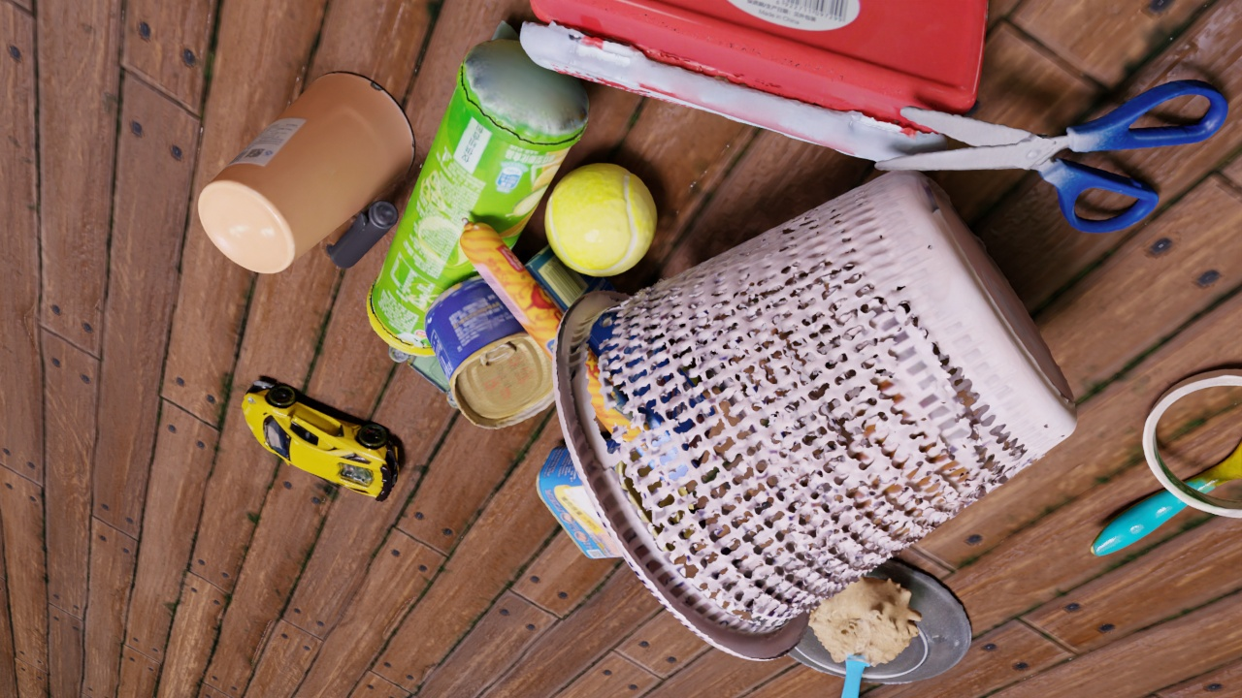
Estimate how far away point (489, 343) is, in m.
0.55
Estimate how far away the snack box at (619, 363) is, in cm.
54.8
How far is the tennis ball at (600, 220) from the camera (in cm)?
51.6
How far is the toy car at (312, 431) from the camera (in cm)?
77.6
